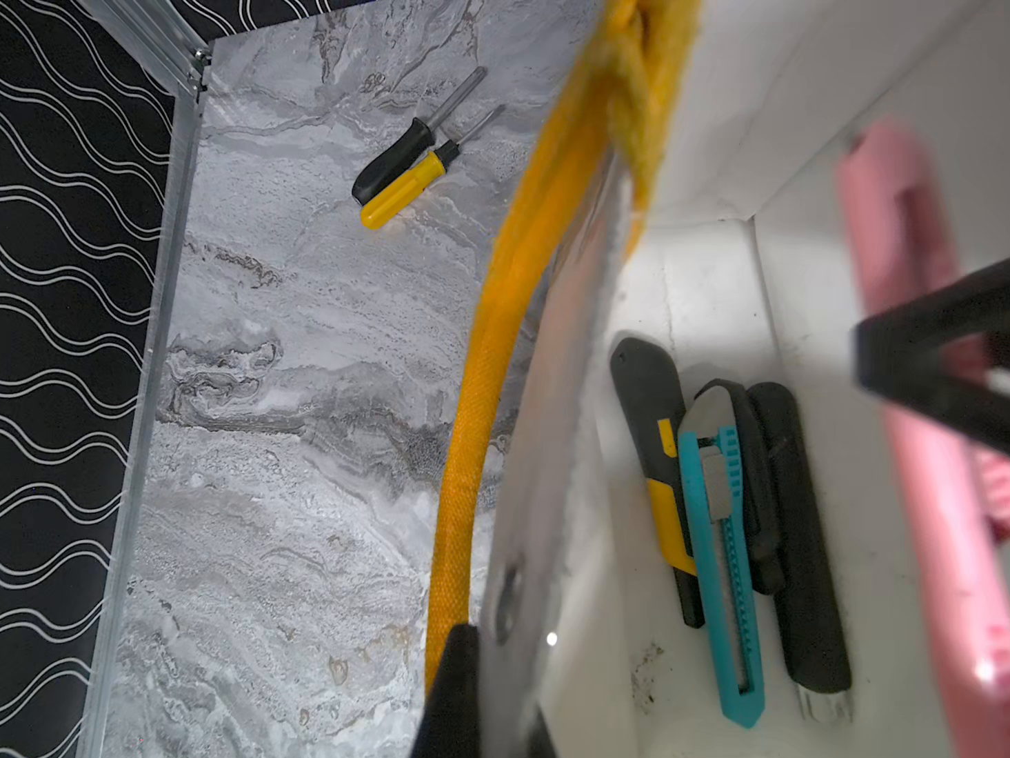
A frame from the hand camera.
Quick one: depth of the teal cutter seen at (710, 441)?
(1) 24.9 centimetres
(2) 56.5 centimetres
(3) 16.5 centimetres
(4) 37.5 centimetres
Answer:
1
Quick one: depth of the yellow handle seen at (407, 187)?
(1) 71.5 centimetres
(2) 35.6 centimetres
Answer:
2
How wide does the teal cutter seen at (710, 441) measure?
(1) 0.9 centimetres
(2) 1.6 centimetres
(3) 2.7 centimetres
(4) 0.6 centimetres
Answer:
3
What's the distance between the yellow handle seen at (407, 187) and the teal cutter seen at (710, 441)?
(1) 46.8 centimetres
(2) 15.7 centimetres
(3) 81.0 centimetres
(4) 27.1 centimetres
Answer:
4
